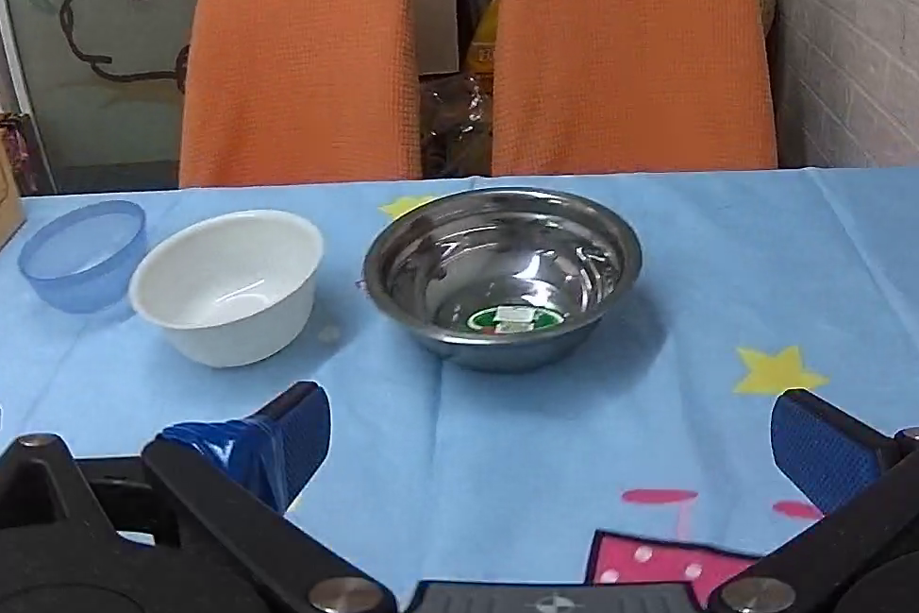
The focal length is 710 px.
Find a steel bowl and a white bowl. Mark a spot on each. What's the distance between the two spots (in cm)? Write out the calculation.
Steel bowl: at (498, 280), depth ≈ 40.0 cm
White bowl: at (230, 289), depth ≈ 40.2 cm
Offset across the image ≈ 17.0 cm
Depth offset = 40.2 - 40.0 = 0.2 cm
Distance = √(offset across the image² + depth offset²) = √(17.0² + 0.2²) = 17.0 cm
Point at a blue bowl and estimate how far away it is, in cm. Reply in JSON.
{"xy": [74, 246], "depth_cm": 42.4}
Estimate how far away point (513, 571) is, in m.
0.251
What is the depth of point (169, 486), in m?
0.070
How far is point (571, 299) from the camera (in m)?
0.379
